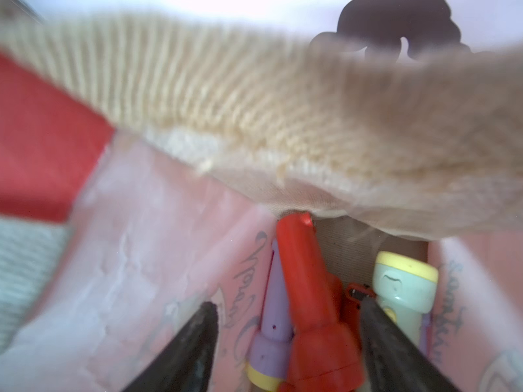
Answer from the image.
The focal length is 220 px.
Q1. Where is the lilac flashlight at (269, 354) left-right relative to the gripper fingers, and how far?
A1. 0.018 m to the left

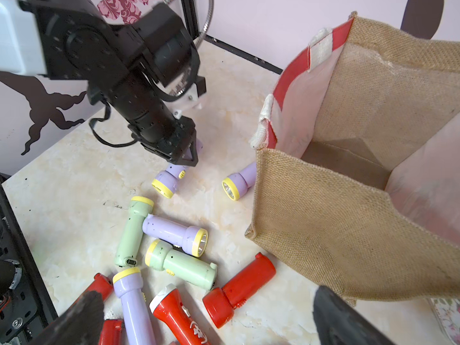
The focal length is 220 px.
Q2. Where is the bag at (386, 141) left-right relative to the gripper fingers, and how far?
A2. 0.297 m to the right

